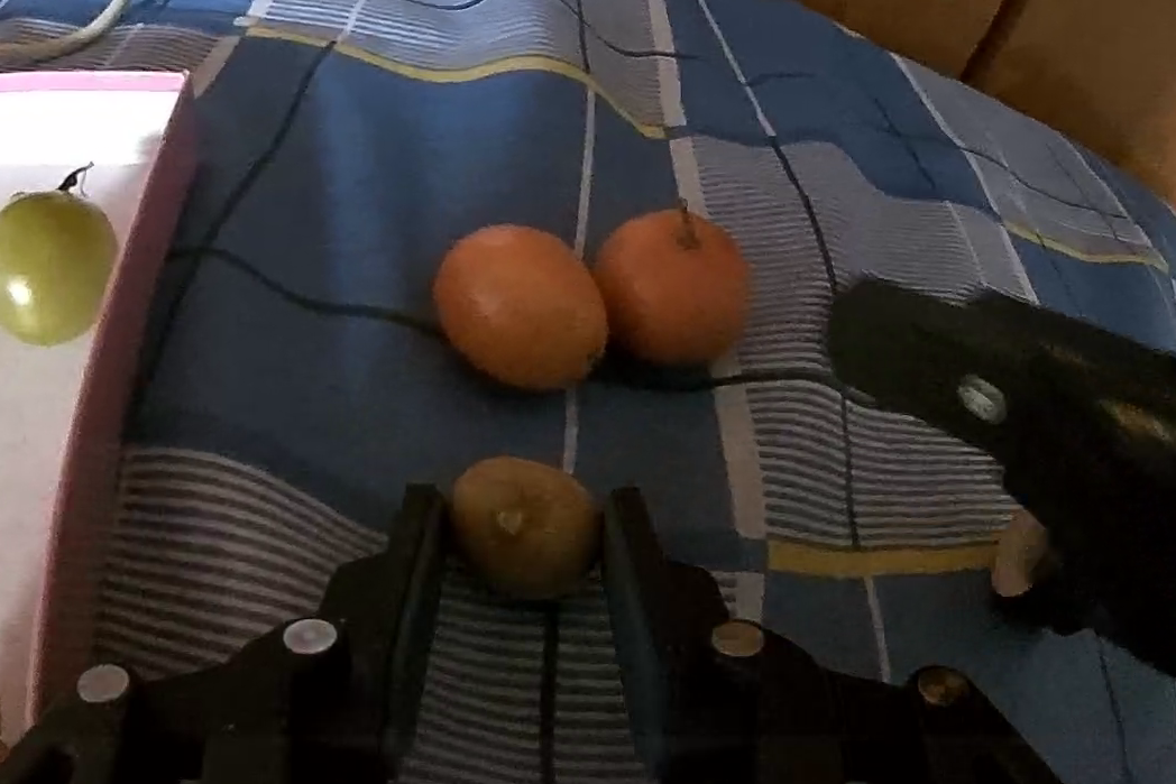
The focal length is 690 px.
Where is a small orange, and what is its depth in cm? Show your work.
Pixel: (515, 298)
Edge pixels: (455, 246), (589, 368)
Span in the image = √((589 - 455)² + (368 - 246)²) = 181 px
Actual span ≈ 3.9 cm
Distance from the camera = focal length · actual span / span in the image = 690 · 3.9 / 181 = 14.9 cm
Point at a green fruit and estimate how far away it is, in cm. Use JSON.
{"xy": [48, 243], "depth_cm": 11.6}
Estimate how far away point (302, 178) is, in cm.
18.1
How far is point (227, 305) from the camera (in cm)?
14.7
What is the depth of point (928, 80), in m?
0.34
